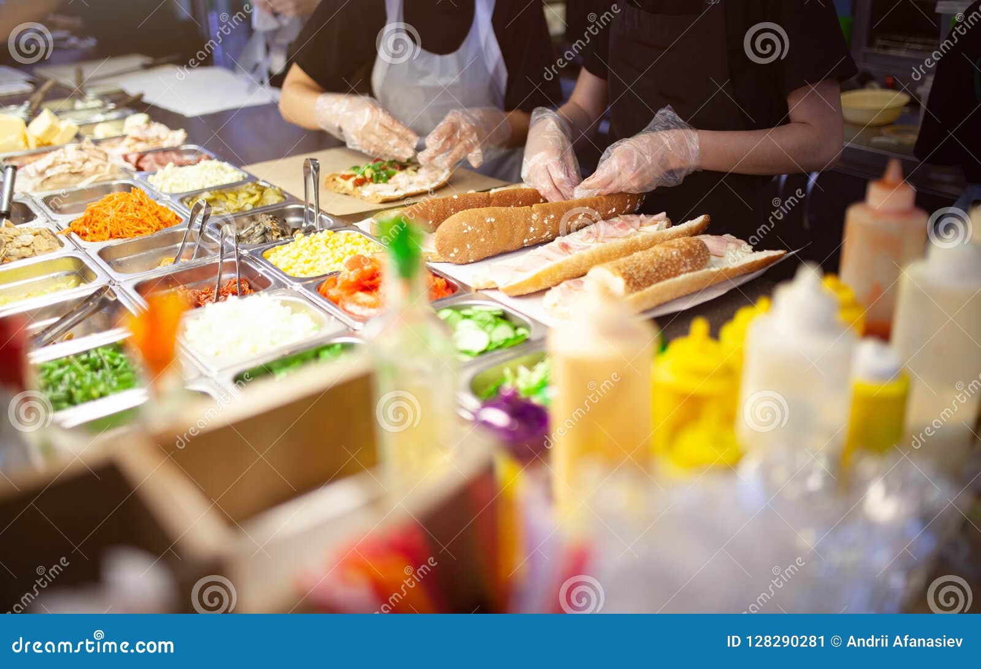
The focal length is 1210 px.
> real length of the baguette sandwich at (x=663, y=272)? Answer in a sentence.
The physical length of the baguette sandwich at (x=663, y=272) comes to roughly 0.27 m.
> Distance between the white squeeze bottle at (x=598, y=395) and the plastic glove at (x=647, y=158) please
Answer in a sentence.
The actual distance between the white squeeze bottle at (x=598, y=395) and the plastic glove at (x=647, y=158) is close to 0.71 m.
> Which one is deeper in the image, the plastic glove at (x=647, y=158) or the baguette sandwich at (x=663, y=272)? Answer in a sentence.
Given the baguette sandwich at (x=663, y=272) and the plastic glove at (x=647, y=158), the farther one from the lens is the plastic glove.
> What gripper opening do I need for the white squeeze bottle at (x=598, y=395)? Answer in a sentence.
The true width of the white squeeze bottle at (x=598, y=395) is 0.07 m.
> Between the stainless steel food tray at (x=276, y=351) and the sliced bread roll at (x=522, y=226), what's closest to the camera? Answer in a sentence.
Weighing the stainless steel food tray at (x=276, y=351) against the sliced bread roll at (x=522, y=226) for camera distance, the nearer is the stainless steel food tray.
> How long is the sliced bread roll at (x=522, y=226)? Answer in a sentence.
In the real world, the longest dimension of the sliced bread roll at (x=522, y=226) is about 0.26 m.
